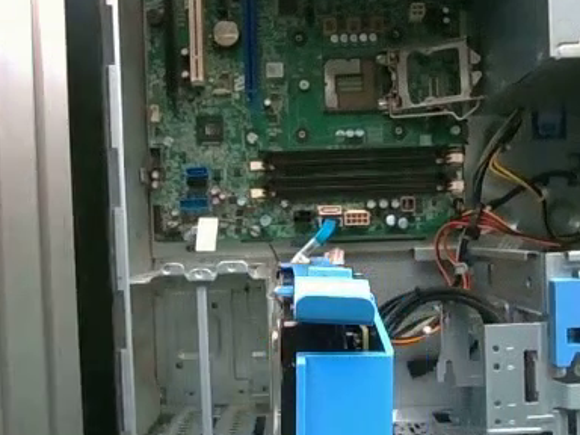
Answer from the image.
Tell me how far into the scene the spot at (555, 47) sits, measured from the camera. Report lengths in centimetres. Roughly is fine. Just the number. 33
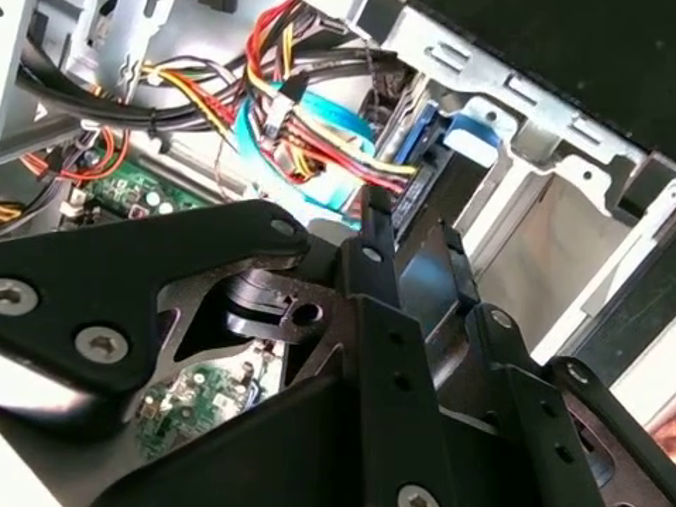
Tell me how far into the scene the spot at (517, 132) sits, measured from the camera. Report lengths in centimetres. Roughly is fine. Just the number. 17
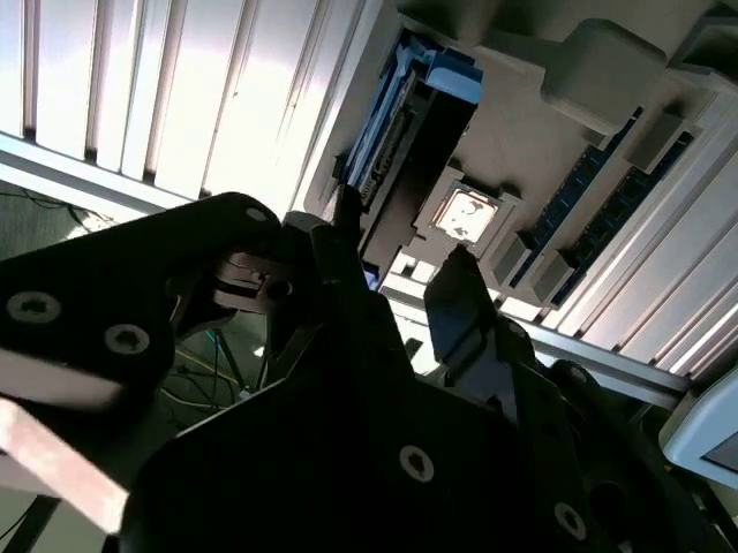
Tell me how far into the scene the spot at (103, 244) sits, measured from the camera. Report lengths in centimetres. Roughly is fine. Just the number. 8
